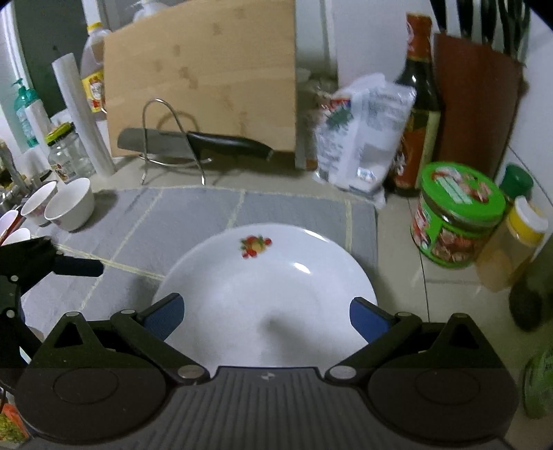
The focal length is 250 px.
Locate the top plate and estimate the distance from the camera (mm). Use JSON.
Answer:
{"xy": [266, 287], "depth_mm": 239}

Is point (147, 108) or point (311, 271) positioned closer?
point (311, 271)

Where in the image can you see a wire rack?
(186,134)

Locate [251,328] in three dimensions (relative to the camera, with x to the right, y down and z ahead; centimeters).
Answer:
(-1.5, 8.2, 21.9)

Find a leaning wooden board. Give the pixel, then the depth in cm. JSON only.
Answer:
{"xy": [200, 76], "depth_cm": 31.4}

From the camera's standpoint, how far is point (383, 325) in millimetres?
93

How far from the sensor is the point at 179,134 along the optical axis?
349 millimetres

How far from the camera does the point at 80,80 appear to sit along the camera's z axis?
1.118ft

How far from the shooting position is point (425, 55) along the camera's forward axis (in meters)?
0.190

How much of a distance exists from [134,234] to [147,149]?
0.157 meters

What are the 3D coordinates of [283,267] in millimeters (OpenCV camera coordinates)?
(15, 29, 241)

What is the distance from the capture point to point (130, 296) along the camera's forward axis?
26.4 centimetres

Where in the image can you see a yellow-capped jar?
(515, 242)

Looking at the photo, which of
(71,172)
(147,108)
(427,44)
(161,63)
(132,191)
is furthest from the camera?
(71,172)

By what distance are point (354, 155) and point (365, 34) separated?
0.203 metres

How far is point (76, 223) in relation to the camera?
0.353m

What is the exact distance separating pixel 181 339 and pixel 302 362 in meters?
0.104

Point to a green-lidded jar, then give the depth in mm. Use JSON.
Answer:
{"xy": [456, 218], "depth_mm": 194}

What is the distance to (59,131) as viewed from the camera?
1.355 ft

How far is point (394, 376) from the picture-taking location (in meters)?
0.051

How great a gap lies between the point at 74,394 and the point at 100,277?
0.308 m

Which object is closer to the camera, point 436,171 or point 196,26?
point 436,171

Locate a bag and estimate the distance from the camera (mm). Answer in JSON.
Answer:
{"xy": [363, 132], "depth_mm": 277}
